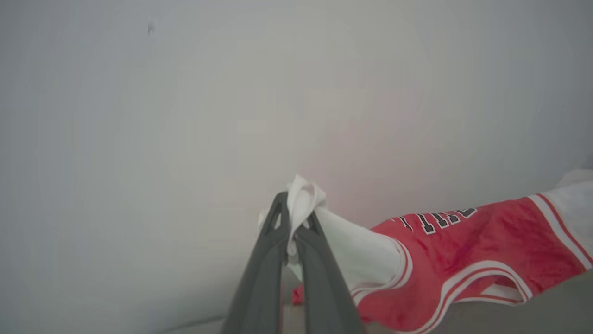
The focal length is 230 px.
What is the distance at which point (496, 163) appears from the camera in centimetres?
33.3

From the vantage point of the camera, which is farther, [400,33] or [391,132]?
[391,132]

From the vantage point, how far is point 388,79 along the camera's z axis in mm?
248

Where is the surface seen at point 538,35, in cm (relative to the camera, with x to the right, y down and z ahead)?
(29.2, -15.0, 25.4)

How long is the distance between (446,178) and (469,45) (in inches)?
7.07

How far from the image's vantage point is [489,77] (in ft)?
0.877

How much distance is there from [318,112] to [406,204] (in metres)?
0.207

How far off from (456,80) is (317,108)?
17.0 centimetres

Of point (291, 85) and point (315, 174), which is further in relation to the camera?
point (315, 174)

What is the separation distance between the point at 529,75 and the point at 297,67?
300 mm

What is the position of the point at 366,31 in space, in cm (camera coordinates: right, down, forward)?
(7.2, -13.0, 22.8)

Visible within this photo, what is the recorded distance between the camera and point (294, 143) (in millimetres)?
268

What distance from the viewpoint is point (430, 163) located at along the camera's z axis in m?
0.313

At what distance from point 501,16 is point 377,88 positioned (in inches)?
6.19

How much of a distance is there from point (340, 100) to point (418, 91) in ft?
0.308

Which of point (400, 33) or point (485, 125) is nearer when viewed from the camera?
point (400, 33)

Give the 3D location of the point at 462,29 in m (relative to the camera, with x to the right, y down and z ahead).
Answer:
(0.179, -0.140, 0.236)

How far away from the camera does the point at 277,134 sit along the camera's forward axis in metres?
0.264

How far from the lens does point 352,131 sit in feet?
0.892

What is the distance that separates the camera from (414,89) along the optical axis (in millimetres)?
259

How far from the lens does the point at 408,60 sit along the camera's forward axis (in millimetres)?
242
